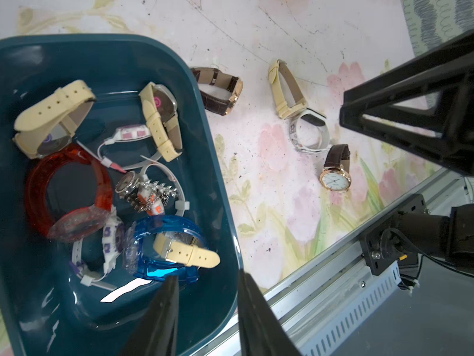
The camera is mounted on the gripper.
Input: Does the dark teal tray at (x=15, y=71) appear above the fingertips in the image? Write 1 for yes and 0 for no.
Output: 1.
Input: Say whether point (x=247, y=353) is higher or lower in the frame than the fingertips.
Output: In the frame, point (x=247, y=353) appears lower than the fingertips.
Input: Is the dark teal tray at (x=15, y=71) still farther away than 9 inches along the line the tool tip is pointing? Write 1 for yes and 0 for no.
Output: 0
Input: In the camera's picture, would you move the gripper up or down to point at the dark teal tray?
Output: Up, toward the dark teal tray.
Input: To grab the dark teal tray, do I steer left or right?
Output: Going by the photo, left.
